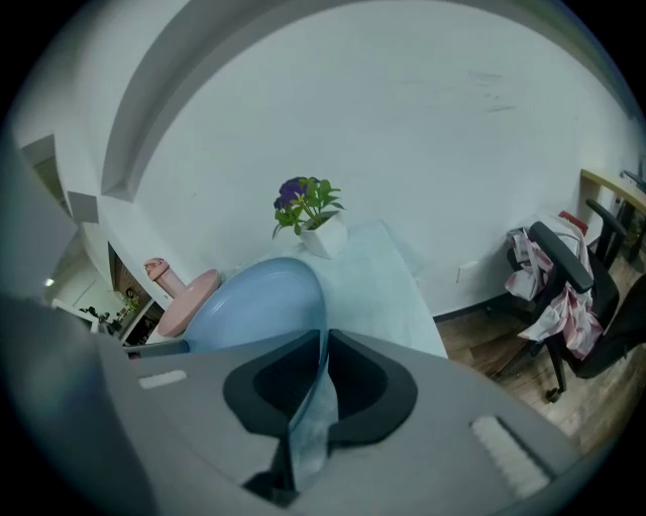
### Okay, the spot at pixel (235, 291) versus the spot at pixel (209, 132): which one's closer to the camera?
The spot at pixel (235, 291)

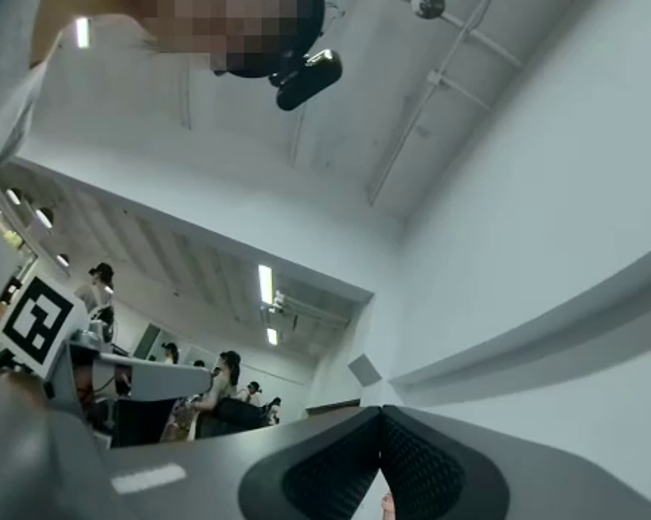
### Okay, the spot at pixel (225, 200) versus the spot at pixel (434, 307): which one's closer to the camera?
The spot at pixel (434, 307)

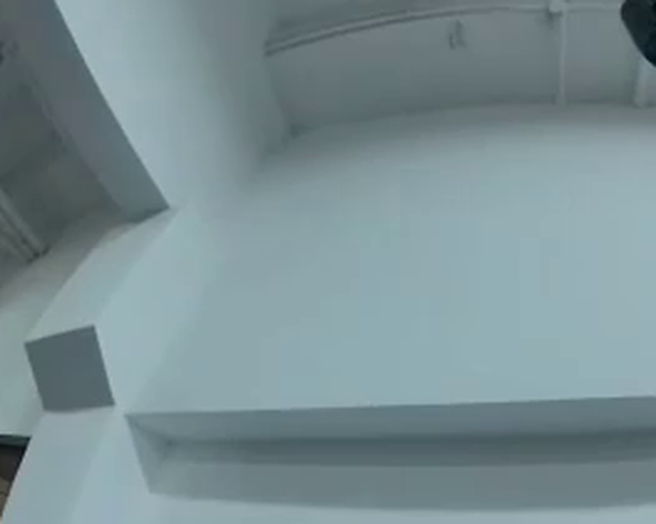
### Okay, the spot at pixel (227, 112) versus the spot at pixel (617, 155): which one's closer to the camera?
The spot at pixel (617, 155)

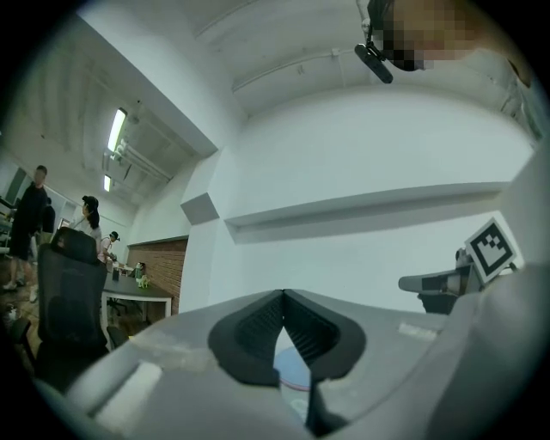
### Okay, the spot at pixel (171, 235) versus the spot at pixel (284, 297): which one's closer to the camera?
The spot at pixel (284, 297)

